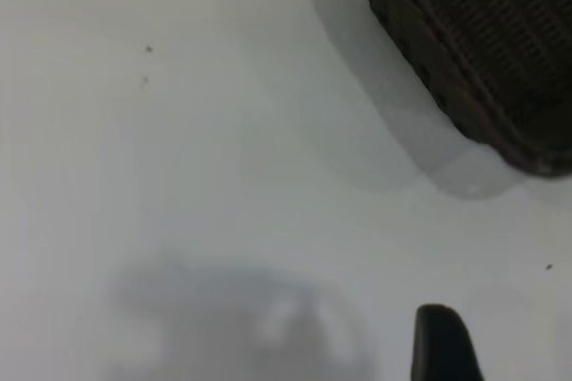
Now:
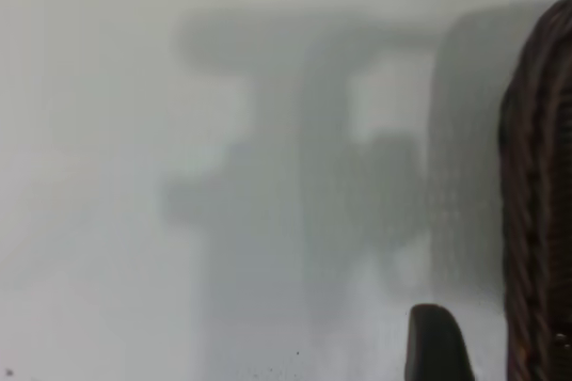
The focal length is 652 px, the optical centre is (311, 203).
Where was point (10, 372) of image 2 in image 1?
[146, 50]
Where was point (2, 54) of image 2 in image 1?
out of view
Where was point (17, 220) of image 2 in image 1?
out of view
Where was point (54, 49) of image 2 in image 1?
out of view
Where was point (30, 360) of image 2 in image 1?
[166, 44]
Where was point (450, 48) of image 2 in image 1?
out of view
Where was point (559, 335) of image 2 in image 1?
on the gripper
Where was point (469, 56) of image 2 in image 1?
out of view
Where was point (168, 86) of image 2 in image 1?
out of view
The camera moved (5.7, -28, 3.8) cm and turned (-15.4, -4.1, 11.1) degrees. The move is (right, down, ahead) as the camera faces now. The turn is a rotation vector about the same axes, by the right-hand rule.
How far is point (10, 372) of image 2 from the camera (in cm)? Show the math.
In image 1: (146, 50)
Lens distortion: small
With the camera's turn undone = (146, 50) rotated by (15.4, 4.1, -11.1) degrees = (135, -112)
Parallax in y = -112 - 372 = -484 px
Pixels from centre = -112 - 203 = -315 px
Depth = (focal length * move down - pixels from centre * move ahead) / parallax = (652 * (-28) - (-315) * 3.8) / (-484) = (-18256 - (-1197)) / (-484) = -17059 / (-484) = 35.2 cm
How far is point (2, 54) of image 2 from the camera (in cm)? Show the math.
In image 1: out of view, so can't triangulate
Depth ≈ 33.3 cm
